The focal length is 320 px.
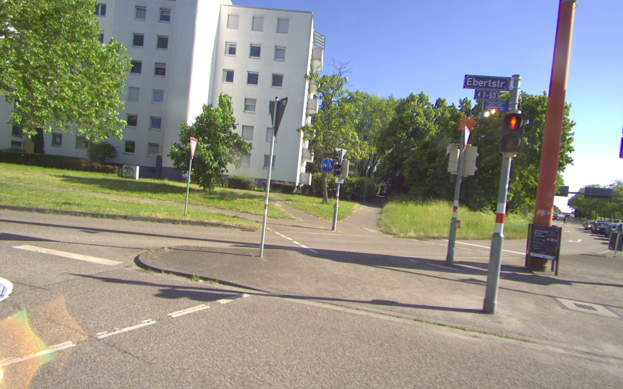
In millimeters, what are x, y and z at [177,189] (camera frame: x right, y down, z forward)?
(-9269, -909, 21926)

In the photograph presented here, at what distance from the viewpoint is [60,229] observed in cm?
759

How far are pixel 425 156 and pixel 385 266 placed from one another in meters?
26.4

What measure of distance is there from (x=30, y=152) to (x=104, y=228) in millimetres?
30032

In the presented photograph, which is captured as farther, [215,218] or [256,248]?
[215,218]

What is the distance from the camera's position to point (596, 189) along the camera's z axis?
197ft

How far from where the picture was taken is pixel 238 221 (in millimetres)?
12387

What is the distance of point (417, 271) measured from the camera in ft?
24.1

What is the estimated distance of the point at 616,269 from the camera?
1074 centimetres

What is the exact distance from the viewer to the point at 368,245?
35.0 feet

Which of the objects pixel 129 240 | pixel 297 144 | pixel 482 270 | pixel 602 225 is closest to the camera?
pixel 129 240

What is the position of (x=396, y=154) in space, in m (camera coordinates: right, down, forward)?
(12.79, -7.20, 49.11)

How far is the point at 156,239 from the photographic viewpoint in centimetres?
768

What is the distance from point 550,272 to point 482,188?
2288 cm

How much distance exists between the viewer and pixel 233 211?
17324 mm

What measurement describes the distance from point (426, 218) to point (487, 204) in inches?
501

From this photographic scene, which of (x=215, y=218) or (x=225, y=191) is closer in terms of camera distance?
(x=215, y=218)

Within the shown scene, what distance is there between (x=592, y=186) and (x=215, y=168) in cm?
7058

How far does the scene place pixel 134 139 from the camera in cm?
3445

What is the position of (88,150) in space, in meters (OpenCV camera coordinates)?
(-22.32, -5.02, 31.89)

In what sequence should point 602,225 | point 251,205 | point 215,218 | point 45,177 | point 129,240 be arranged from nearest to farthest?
point 129,240 → point 215,218 → point 251,205 → point 45,177 → point 602,225

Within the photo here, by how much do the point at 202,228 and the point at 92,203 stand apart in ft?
16.5

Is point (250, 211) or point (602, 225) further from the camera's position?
point (602, 225)
